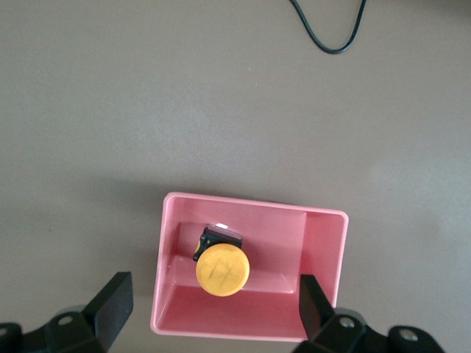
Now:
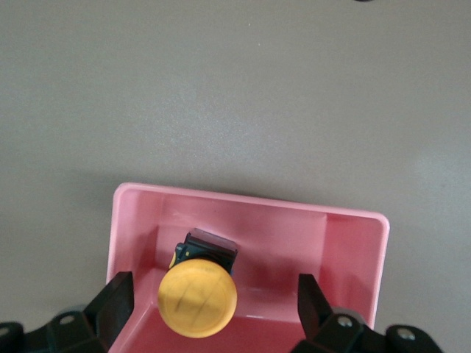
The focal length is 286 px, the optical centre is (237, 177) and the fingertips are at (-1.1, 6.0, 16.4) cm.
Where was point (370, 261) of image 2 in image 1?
[336, 246]
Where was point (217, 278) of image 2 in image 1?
[237, 255]
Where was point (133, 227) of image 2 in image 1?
[170, 224]
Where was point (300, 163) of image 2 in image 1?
[287, 174]
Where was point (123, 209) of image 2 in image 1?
[168, 211]
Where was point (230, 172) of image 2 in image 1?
[235, 180]
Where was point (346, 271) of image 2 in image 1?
[320, 253]
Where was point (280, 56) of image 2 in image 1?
[272, 94]
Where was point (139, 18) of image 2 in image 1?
[163, 61]
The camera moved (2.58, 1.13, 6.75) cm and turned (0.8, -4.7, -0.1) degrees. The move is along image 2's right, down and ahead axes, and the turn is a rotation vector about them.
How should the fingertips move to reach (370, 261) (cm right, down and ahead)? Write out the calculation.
In image 1: (336, 246)
Lens distortion: small, but the point shifts too little to triangulate reliably
Estimated depth ≈ 16.1 cm
Right of the camera = (x - centre x) * depth / focal length = (370 - 237) * 16.1 / 286 = 7.5 cm
Down from the camera = (y - centre y) * depth / focal length = (261 - 177) * 16.1 / 286 = 4.7 cm
Offset = (right, down, depth) - fingertips = (7.5, 4.7, 16.1) - (-1.1, 6.0, 16.4) = (8.6, -1.3, -0.3) cm
Between the fingers? no
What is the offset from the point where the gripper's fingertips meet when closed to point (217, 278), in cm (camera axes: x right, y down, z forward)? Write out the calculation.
In image 1: (237, 255)
Lens distortion: small
With the camera's turn undone = (237, 255) rotated by (-0.8, 4.7, 0.1) degrees = (260, 260)
Shift in x = 260 - 217 = 43 px
Pixels from centre = 260 - 237 = 23 px
Depth = (focal length * move right - pixels from centre * move ahead) / shift = (286 * 2.58 - 23 * 6.75) / 43 = (737.88 - 155.25) / 43 = 582.63 / 43 = 13.5 cm
Right of the camera = (x - centre x) * depth / focal length = (217 - 237) * 13.5 / 286 = -0.9 cm
Down from the camera = (y - centre y) * depth / focal length = (278 - 177) * 13.5 / 286 = 4.8 cm
Offset = (right, down, depth) - fingertips = (-0.9, 4.8, 13.5) - (-1.1, 6.0, 16.4) = (0.2, -1.2, -2.9) cm
Between the fingers? maybe
